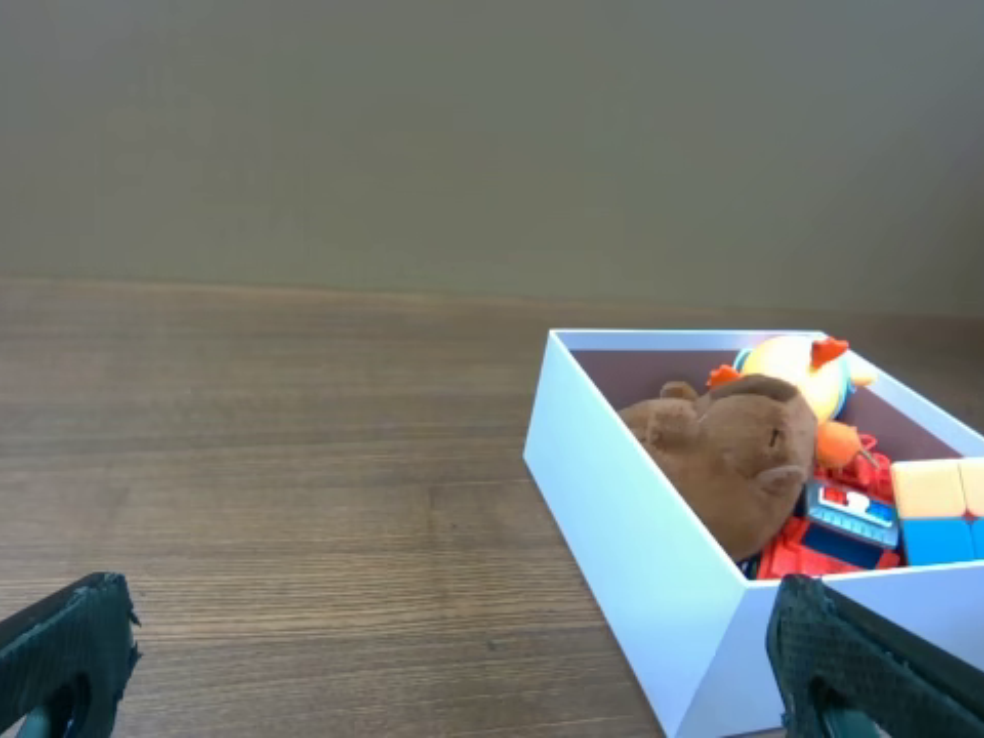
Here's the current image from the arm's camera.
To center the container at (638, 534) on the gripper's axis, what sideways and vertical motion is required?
Right by 0.079 m, down by 0.116 m
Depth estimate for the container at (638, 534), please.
About 0.285 m
